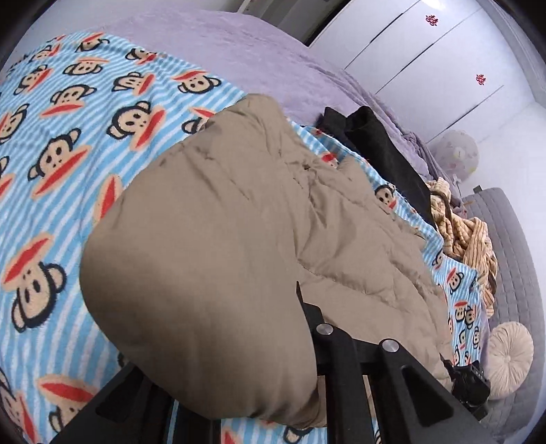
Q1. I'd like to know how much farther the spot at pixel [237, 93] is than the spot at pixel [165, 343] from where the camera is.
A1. 27.2 cm.

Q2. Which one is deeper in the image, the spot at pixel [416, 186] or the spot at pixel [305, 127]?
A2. The spot at pixel [416, 186].

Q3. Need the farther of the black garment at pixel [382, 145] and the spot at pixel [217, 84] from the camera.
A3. The black garment at pixel [382, 145].

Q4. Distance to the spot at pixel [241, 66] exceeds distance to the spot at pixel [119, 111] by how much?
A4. 24.2 cm.

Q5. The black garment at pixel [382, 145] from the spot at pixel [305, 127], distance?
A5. 18.6 cm.

